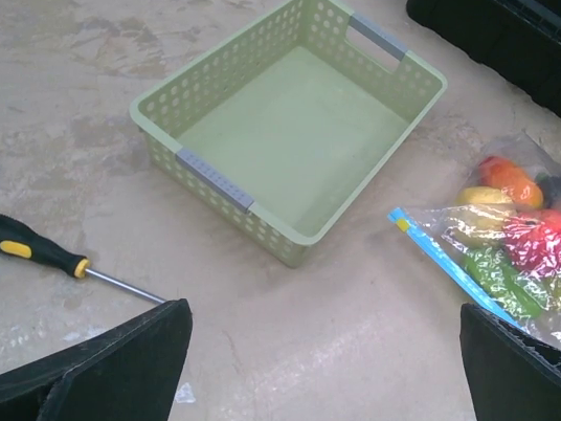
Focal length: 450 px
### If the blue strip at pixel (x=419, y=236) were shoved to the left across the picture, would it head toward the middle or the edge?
The middle.

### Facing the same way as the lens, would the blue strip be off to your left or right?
Right.

